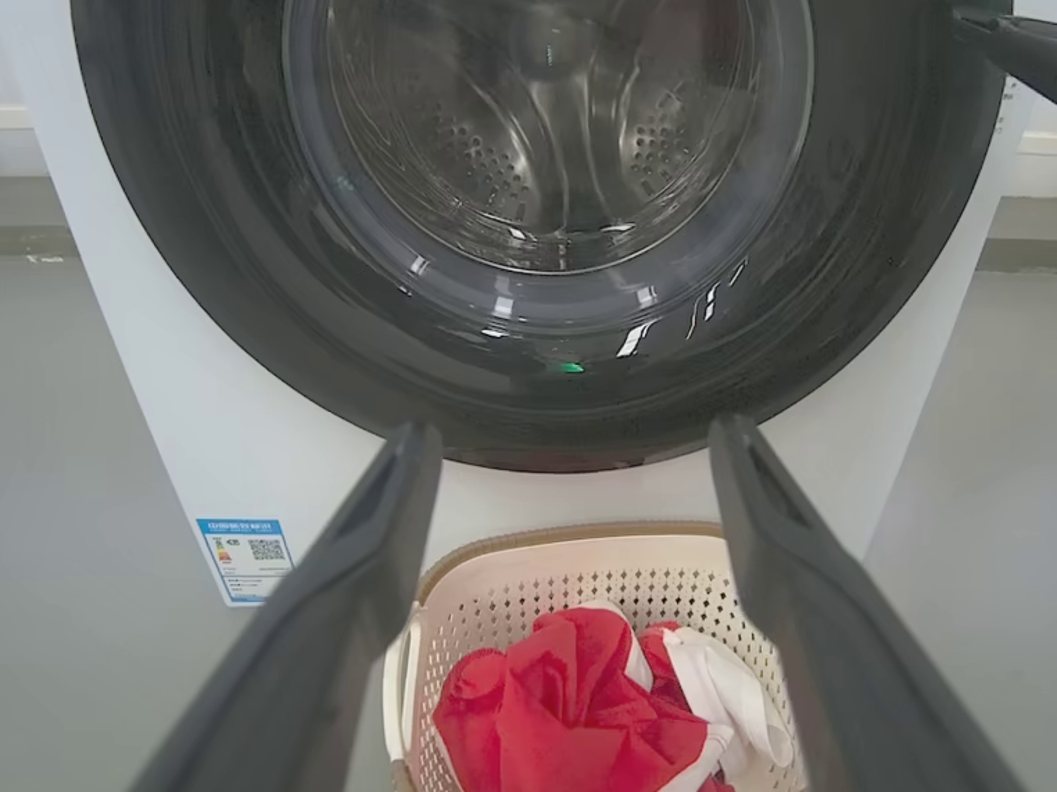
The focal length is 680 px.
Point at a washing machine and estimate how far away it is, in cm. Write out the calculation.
Pixel: (515, 107)
Edges: (70, 223), (999, 178)
Size in pixels = √((999 − 70)² + (223 − 178)²) = 930 px
True size ≈ 57.1 cm
Distance from the camera = focal length × true size / size in pixels = 680 × 57.1 / 930 = 41.8 cm
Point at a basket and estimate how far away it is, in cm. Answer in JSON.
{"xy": [644, 565], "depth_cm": 55.7}
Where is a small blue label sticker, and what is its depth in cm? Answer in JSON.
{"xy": [248, 551], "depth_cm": 56.9}
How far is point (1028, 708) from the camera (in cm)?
54.7
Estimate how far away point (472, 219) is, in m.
0.462
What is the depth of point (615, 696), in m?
0.461
